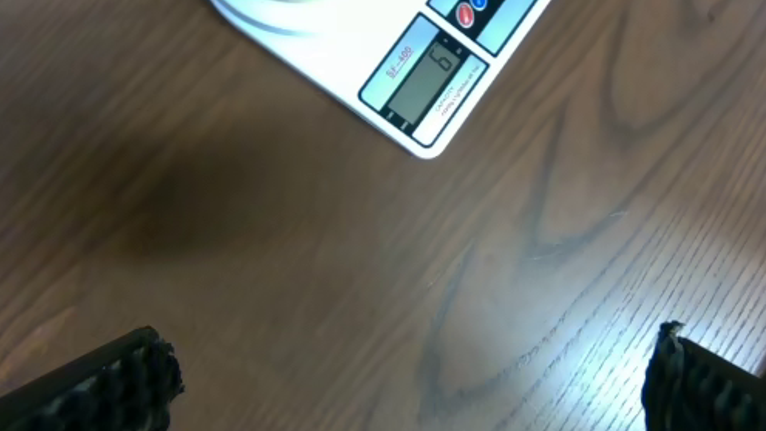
<question>What's the remaining forward stroke to the scale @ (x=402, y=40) (inches)? Number only.</question>
<answer>9.7</answer>
<question>Camera distance of the display @ (x=439, y=62) (inches)? Number only.</question>
<answer>12.3</answer>
<question>Gripper needs to go left or right to reach the display @ (x=439, y=62)?</question>
<answer>right</answer>
